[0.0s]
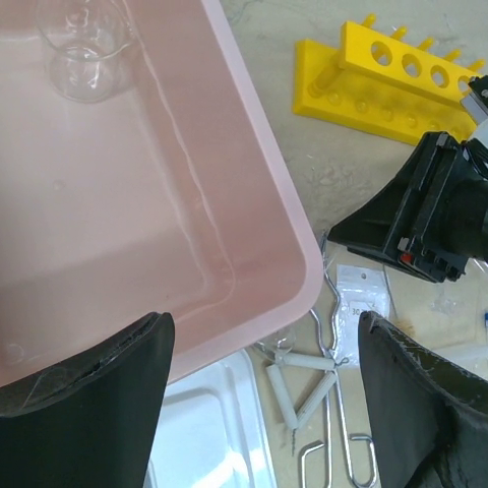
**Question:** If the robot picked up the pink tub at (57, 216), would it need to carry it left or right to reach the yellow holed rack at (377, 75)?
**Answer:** right

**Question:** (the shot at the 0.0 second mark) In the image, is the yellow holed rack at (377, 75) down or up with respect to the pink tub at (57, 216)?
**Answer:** up

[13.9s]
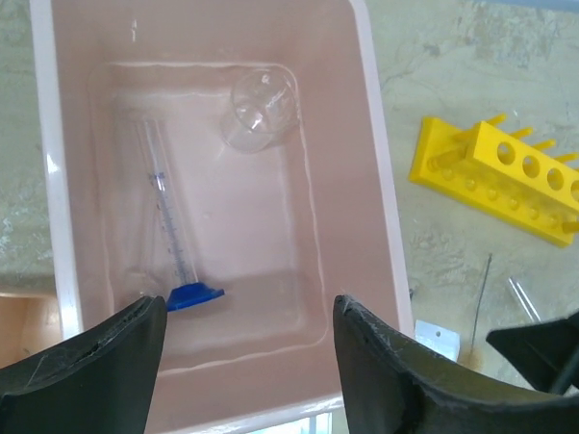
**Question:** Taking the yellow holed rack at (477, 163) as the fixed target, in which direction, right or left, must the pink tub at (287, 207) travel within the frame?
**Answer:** right

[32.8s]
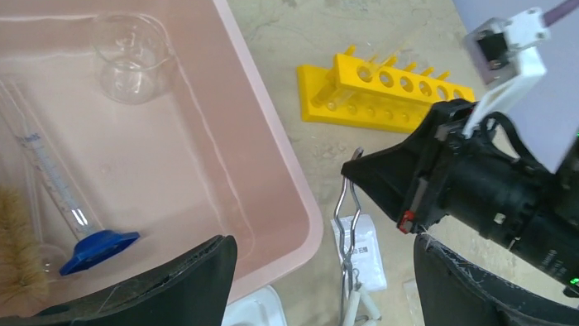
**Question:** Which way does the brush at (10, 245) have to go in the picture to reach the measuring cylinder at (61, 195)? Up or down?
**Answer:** up

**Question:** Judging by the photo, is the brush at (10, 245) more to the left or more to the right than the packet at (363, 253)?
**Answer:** left

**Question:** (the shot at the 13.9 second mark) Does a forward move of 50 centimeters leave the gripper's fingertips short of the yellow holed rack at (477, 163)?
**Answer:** no

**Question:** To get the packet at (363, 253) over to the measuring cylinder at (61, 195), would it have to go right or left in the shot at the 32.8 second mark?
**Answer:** left

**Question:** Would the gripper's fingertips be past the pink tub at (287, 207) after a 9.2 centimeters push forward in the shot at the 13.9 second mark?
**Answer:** no

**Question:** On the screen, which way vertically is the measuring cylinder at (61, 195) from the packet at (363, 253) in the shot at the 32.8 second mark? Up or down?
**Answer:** up

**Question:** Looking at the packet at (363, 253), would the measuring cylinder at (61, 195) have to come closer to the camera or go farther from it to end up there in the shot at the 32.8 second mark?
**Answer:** farther

